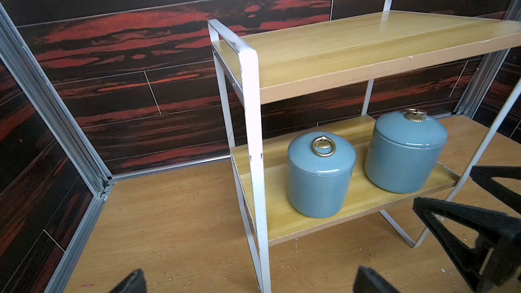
### The blue canister at (321, 154) is how far from the camera (centimetres)? Use a full sentence.
From the look of it, the blue canister at (321, 154) is 22.9 centimetres from the camera.

### To grab the blue canister at (321, 154), do I steer left or right? Use a full sentence.
In this image, the blue canister at (321, 154) sits on the gripper's right.

